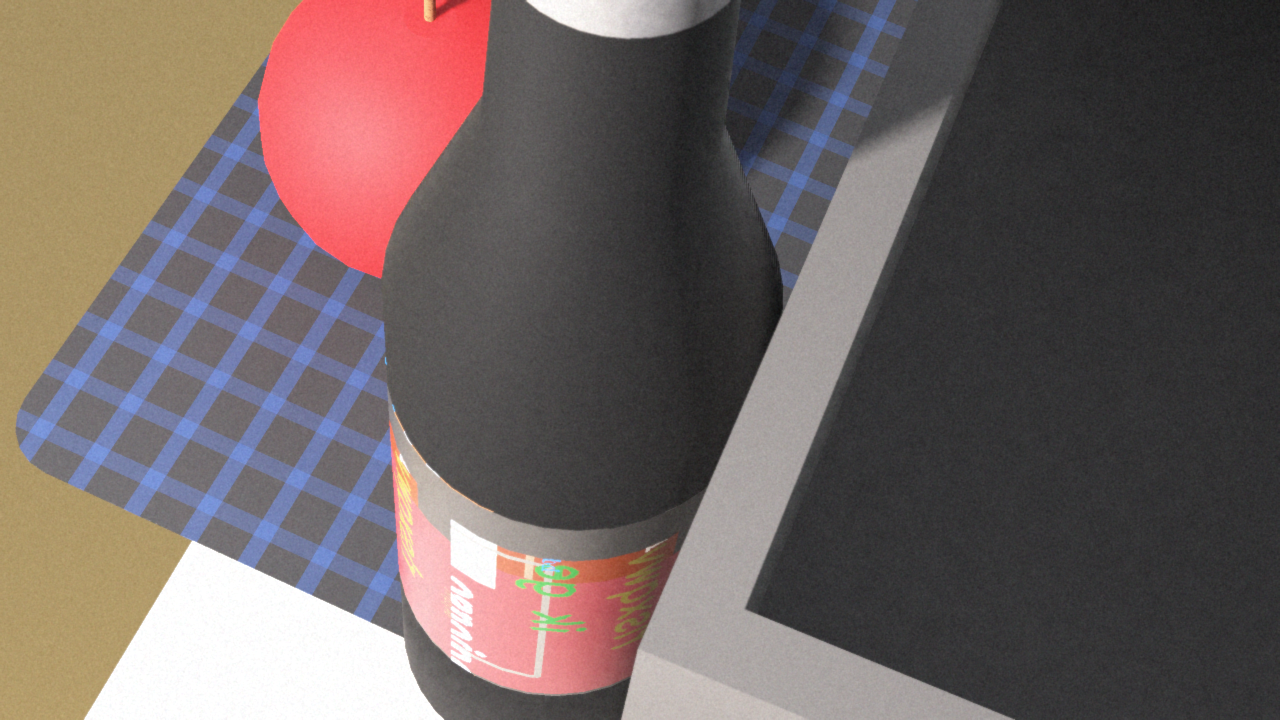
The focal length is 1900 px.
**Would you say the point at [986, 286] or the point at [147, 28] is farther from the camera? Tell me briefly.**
The point at [147, 28], it's more distant.

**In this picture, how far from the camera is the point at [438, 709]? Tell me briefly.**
Maybe 38.8 cm.

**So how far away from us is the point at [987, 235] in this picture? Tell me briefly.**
Maybe 45.8 cm.

